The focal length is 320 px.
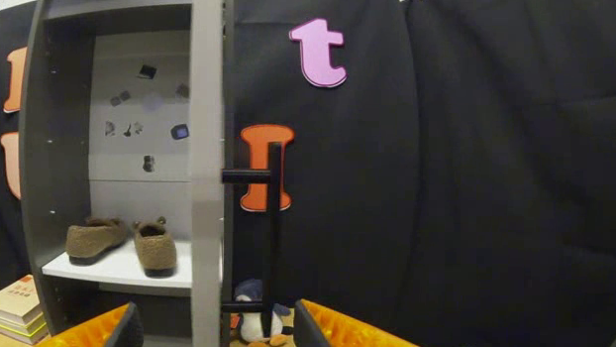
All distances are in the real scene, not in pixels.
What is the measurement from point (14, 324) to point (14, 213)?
534mm

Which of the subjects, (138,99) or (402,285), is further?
(402,285)

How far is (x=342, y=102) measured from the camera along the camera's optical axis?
3.313 feet

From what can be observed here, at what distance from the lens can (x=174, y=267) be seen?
1.654ft

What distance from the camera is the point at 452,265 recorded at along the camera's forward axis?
94.1 cm

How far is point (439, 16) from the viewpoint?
93.4cm

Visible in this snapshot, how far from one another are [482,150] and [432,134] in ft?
0.699

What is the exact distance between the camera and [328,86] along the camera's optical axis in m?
1.001

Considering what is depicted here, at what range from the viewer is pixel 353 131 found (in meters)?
1.015

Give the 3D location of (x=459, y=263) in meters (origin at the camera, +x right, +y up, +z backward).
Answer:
(0.500, -0.311, -0.918)

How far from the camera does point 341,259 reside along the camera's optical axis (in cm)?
103.7

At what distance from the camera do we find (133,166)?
2.209ft

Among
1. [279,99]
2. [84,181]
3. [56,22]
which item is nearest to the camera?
[56,22]

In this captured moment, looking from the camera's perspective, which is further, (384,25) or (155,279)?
(384,25)

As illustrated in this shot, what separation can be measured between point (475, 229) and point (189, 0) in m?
0.974

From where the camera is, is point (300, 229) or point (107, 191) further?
point (300, 229)

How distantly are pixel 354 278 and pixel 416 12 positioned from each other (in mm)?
1094

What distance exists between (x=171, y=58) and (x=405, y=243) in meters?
0.954

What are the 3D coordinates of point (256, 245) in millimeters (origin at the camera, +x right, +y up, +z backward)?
(-156, -259, -988)

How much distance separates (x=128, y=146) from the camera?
0.670m

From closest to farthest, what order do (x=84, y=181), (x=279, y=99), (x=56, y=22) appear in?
1. (x=56, y=22)
2. (x=84, y=181)
3. (x=279, y=99)

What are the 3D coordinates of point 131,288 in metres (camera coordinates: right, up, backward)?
(-0.423, -0.337, -0.676)

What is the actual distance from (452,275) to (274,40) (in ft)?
3.355
